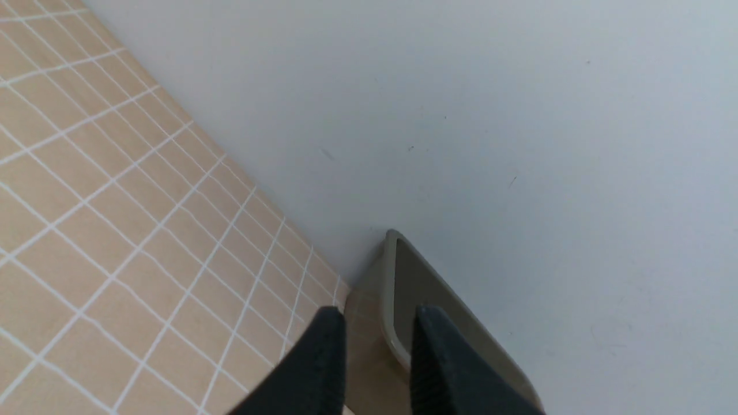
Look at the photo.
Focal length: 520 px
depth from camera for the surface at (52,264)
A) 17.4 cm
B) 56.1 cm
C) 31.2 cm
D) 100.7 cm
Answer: C)
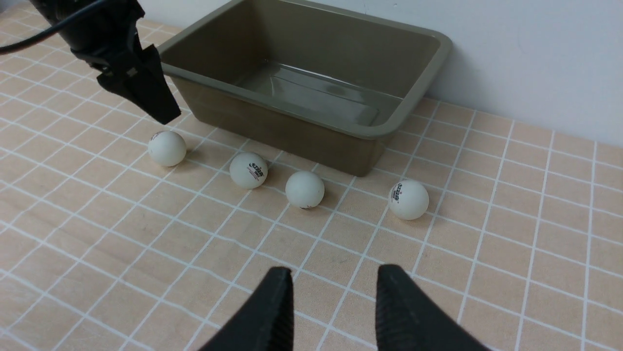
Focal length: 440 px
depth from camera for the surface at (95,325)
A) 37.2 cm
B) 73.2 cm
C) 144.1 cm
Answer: A)
